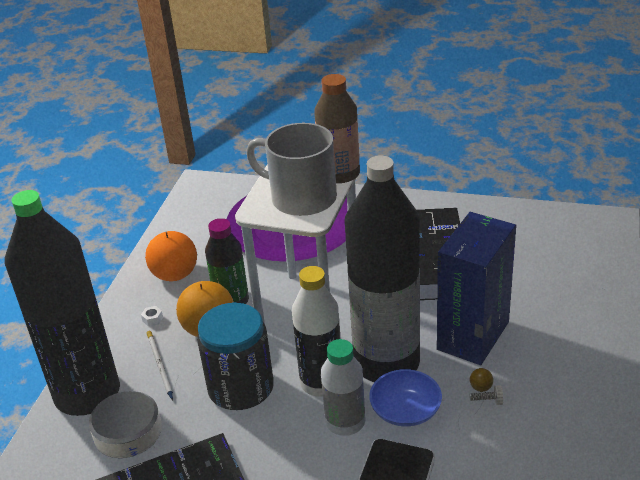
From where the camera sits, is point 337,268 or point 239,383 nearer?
point 239,383

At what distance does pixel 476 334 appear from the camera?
3.908ft

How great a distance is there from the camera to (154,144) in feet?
9.94

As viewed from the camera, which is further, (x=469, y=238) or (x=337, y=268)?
(x=337, y=268)

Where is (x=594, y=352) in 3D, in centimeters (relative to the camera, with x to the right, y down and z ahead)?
(35.9, 14.7, 122.6)

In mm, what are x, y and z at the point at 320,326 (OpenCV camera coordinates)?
(1, 104, 1123)

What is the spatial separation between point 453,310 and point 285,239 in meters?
0.28

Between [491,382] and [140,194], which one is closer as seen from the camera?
[491,382]

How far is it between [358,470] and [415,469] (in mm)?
67

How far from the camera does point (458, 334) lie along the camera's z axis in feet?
3.97

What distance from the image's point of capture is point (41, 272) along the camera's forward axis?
1056mm

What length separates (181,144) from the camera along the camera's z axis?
9.419ft

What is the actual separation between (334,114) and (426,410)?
383mm

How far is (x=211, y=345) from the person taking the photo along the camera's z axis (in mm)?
1123

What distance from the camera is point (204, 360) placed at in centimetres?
114.9

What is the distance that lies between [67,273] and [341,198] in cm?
34.7

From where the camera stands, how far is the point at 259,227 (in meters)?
1.15
